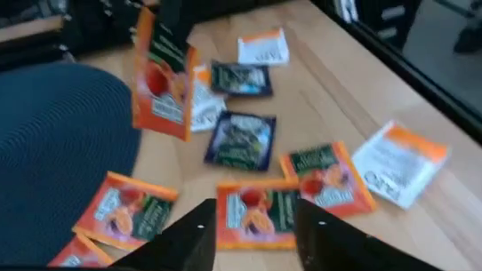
(1) from the fingertips, is the black round disc under 18 in away
Solution: yes
(2) tell me up or down in the wrist image to point at the packet located at [122, 221]
Solution: down
(3) Ignoring left-right and up-down, how far ahead of the fingers along the gripper's pointing direction is the packet located at [122, 221]? (Unit: inches)
Solution: 5.0
(4) left/right distance from the fingertips to the packet located at [122, 221]
(Unit: inches) Positive means left.
Solution: 4.2
